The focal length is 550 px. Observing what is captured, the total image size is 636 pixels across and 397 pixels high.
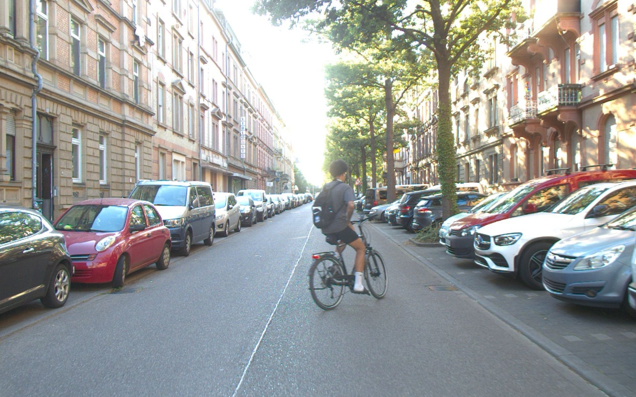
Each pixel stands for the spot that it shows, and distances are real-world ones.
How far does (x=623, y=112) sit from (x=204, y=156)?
94.7 feet

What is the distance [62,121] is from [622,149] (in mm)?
19840

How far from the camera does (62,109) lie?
19399mm

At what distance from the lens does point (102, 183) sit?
23339mm

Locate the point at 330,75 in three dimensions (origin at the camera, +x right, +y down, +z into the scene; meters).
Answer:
(0.71, -6.68, 31.49)

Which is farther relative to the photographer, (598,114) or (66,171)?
(598,114)

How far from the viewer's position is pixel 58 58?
18.9m

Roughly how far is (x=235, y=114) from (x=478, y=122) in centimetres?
2638

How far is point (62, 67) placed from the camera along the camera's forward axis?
1953 centimetres

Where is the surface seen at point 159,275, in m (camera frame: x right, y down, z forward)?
(-3.18, 1.47, 11.16)

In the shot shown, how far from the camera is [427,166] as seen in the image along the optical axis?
195 ft

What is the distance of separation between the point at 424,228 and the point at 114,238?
10435 millimetres

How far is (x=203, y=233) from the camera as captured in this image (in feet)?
53.8

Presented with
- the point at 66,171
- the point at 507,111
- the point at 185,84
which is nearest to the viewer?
the point at 66,171

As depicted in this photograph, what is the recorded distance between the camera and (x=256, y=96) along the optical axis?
73.8 meters

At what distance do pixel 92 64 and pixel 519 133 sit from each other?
67.3 feet

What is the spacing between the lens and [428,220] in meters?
18.8

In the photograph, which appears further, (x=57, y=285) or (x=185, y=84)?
(x=185, y=84)

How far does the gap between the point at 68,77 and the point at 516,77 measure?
2321 cm

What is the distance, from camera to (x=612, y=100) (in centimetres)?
2040

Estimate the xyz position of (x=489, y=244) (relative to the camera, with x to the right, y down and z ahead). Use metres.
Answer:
(2.88, 0.73, 9.30)

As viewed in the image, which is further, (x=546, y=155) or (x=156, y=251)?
(x=546, y=155)

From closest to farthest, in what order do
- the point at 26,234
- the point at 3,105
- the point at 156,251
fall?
the point at 26,234
the point at 156,251
the point at 3,105
